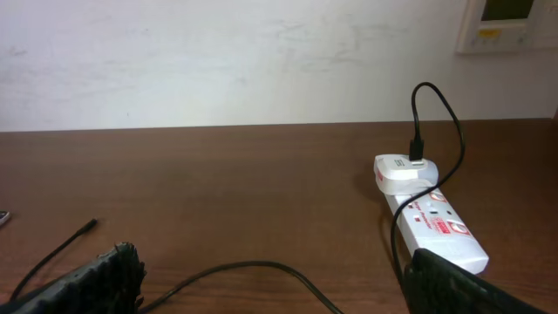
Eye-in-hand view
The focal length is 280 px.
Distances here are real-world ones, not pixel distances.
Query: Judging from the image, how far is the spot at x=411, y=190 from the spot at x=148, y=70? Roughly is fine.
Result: Roughly 53 centimeters
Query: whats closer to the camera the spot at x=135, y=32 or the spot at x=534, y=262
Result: The spot at x=534, y=262
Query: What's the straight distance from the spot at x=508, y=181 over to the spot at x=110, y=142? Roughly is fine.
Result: Roughly 71 centimeters
